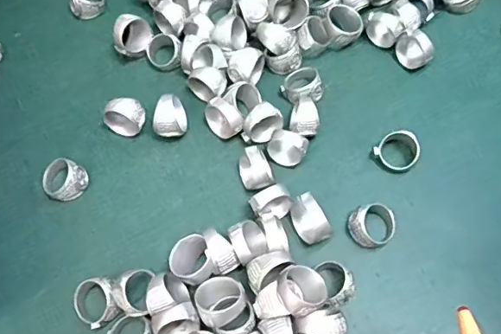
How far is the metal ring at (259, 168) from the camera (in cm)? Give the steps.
Endpoints: (247, 146), (261, 189)
True size ~ 2.7 cm
Size in the image = sqrt((261 - 247)**2 + (189 - 146)**2) = 45 px
Focal length ~ 500 px
Depth = focal length * true size / size in the image = 500 * 2.7 / 45 = 30.0 cm
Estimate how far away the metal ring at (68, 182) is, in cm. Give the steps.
Endpoints: (41, 179), (89, 179)
True size ~ 3.0 cm
Size in the image = 89 - 41 = 48 px
Depth = focal length * true size / size in the image = 500 * 3.0 / 48 = 31.2 cm
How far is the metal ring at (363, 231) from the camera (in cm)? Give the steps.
Endpoints: (346, 226), (396, 226)
True size ~ 3.0 cm
Size in the image = 396 - 346 = 50 px
Depth = focal length * true size / size in the image = 500 * 3.0 / 50 = 30.0 cm
